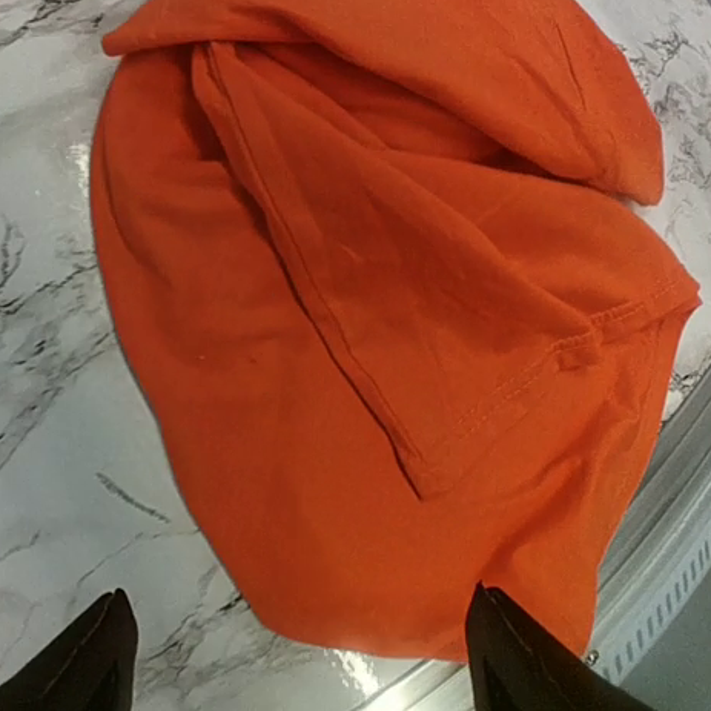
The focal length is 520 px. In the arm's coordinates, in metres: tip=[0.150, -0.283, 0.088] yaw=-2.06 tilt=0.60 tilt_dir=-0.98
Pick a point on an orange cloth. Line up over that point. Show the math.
Orange cloth: at (398, 320)
Where the gripper would land: (233, 535)
Offset right in the image ≈ 0.058 m
Offset up in the image ≈ 0.072 m
Image right, in the arm's axes = (cos(yaw), sin(yaw)) = (cos(-2.06), sin(-2.06)) = (-0.470, -0.883)
Image up, in the arm's axes = (-sin(yaw), cos(yaw)) = (0.883, -0.470)
Move = offset right * image right + offset up * image up = 0.058 * (-0.470, -0.883) + 0.072 * (0.883, -0.470) = (0.036, -0.085) m
Target = tip + move = (0.150, -0.283) + (0.036, -0.085) = (0.186, -0.368) m
Length of the move = sqrt(0.036^2 + (-0.085)^2) = 0.092 m
Lined up before moving (within 0.02 m)? 0.092 >= 0.02, so no
